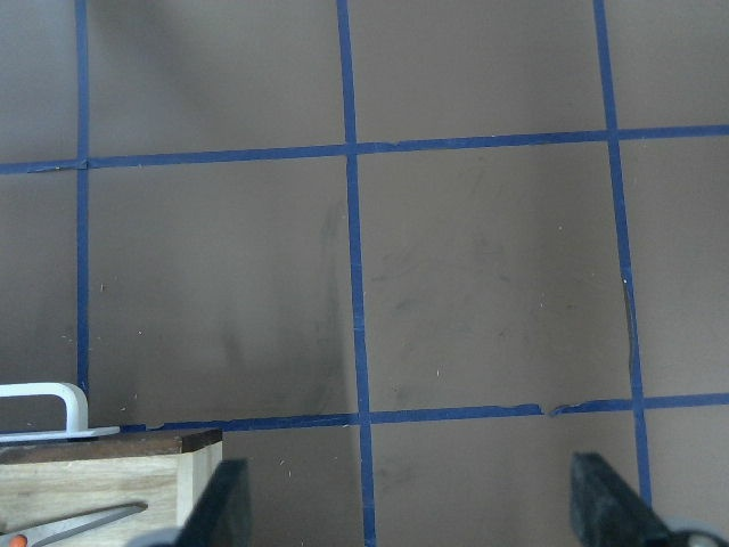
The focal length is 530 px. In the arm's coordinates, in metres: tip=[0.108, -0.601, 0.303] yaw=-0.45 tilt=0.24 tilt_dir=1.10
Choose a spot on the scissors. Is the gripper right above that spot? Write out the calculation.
Scissors: pixel (57, 530)
Spot straight below the gripper: (383, 389)
Error right in the image ≈ -0.214 m
Error up in the image ≈ -0.078 m
Image right, in the arm's axes = (cos(yaw), sin(yaw)) = (cos(-0.45), sin(-0.45)) = (0.900, -0.435)
Image up, in the arm's axes = (-sin(yaw), cos(yaw)) = (0.435, 0.900)
Move = error right × image right + error up × image up = -0.214 × (0.900, -0.435) + (-0.078) × (0.435, 0.900) = (-0.227, 0.023) m
New position = tip + move = (0.108, -0.601) + (-0.227, 0.023) = (-0.119, -0.578) m
Distance to move = √((-0.227)² + 0.023²) = 0.228 m
Lined up (within 0.02 m)? 0.228 ≥ 0.02, so no
